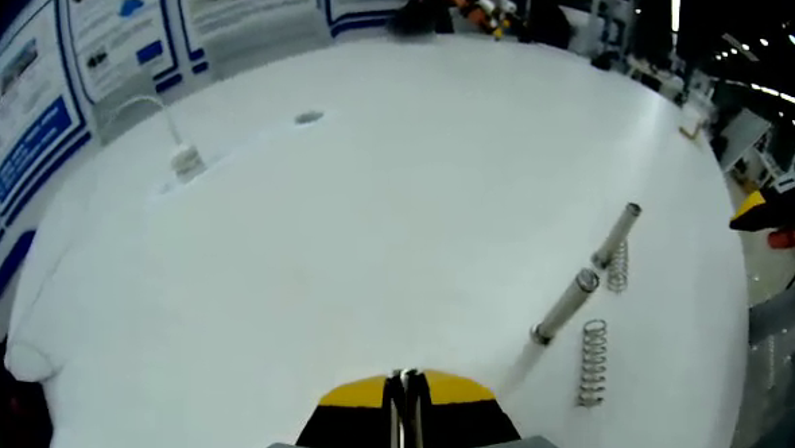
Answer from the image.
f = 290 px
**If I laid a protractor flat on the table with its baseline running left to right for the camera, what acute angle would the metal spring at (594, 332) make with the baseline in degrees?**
68

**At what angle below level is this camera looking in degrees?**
45

